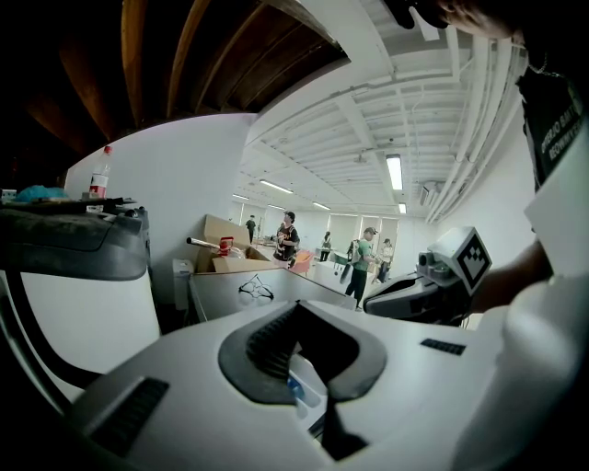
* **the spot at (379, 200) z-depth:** 408 centimetres
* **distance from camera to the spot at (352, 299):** 58 centimetres
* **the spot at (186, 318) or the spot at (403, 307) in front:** The spot at (403, 307)
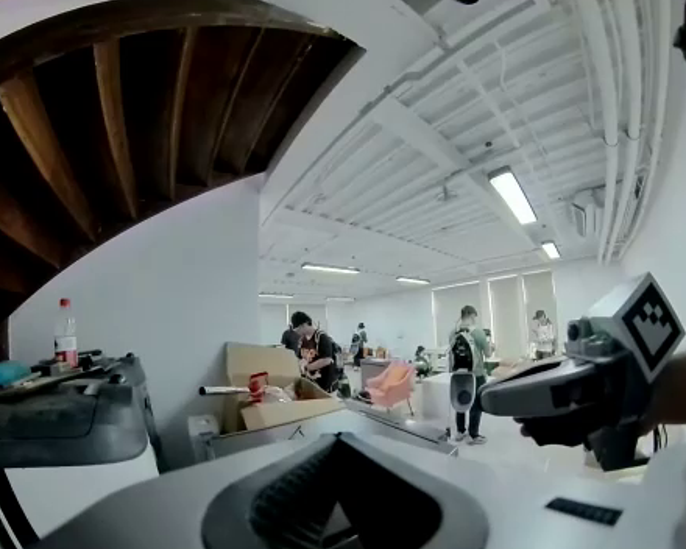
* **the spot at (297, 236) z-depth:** 365 centimetres
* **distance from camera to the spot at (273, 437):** 62 centimetres
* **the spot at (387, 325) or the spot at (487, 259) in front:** The spot at (487, 259)
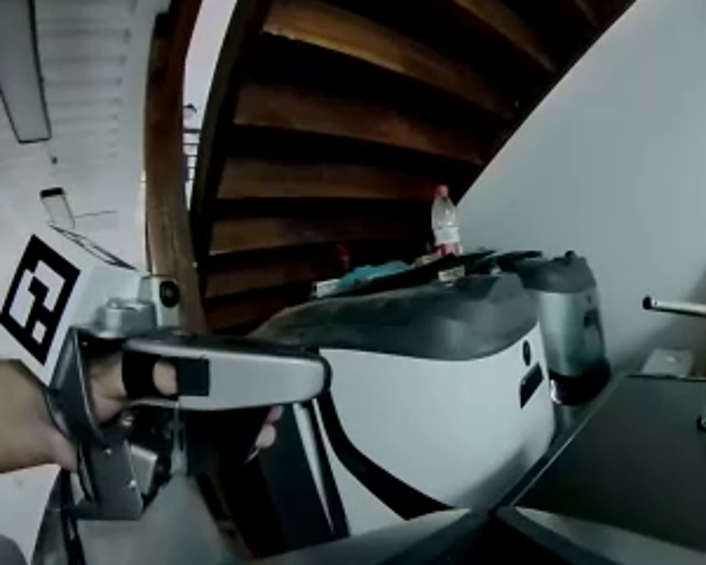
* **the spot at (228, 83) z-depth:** 95 centimetres
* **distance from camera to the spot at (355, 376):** 58 centimetres
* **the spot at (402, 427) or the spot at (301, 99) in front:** The spot at (402, 427)
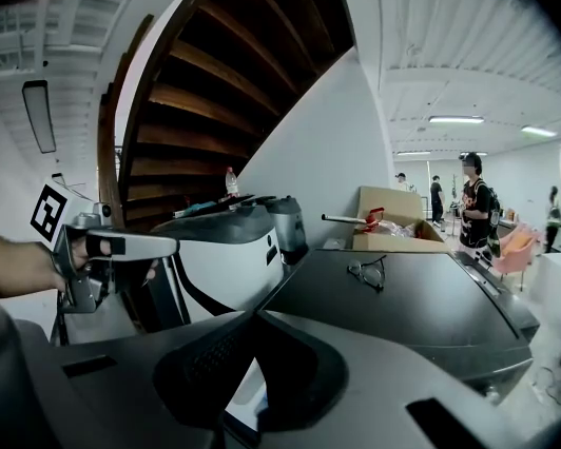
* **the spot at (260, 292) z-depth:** 60 centimetres
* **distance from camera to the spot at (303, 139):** 151 centimetres
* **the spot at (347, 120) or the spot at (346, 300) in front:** The spot at (346, 300)
